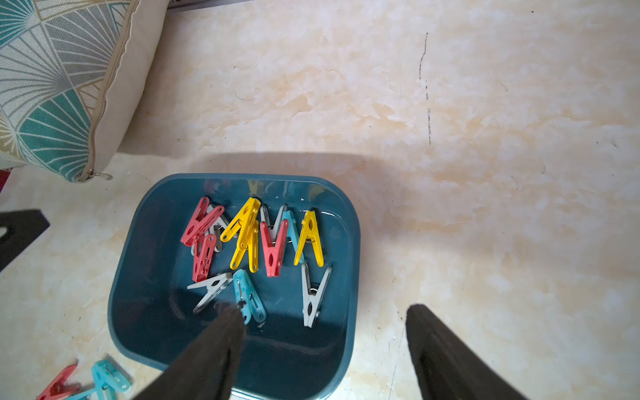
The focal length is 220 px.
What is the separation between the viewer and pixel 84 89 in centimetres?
26.0

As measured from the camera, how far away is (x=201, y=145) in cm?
33.6

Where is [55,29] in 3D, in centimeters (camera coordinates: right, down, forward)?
(-30.2, -17.8, 25.4)

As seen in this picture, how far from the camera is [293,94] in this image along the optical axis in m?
0.316

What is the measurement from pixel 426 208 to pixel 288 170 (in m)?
0.166

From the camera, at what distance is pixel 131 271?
0.780ft

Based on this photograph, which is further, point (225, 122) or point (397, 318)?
point (225, 122)

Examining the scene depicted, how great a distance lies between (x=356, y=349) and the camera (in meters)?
0.213

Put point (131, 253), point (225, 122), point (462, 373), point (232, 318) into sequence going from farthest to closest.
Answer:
1. point (225, 122)
2. point (131, 253)
3. point (232, 318)
4. point (462, 373)

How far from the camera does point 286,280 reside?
0.244m

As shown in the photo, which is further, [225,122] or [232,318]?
[225,122]

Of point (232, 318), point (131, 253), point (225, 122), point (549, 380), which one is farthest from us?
point (225, 122)

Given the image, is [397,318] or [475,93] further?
[475,93]

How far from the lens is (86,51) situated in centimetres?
26.6

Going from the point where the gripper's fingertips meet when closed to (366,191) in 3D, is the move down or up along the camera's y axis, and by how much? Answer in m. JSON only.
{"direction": "up", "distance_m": 0.057}

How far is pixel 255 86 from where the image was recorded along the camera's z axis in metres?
0.339

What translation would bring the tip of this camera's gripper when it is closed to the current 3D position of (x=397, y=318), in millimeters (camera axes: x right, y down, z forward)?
(72, 56, 116)

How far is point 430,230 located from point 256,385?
199mm

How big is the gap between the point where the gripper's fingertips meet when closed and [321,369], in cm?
13.1

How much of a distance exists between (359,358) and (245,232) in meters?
0.164

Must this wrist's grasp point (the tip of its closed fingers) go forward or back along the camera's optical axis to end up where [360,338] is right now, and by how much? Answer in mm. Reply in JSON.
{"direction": "forward", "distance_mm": 119}

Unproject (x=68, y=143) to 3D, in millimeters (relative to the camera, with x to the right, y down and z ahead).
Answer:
(-273, -55, 241)

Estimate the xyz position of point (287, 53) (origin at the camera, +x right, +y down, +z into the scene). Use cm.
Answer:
(-5.0, -20.3, 33.9)

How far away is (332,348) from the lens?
21.2cm

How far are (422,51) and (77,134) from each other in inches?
16.30

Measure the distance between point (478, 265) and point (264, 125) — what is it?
0.966 ft

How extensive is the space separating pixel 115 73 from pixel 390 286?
1.359 feet
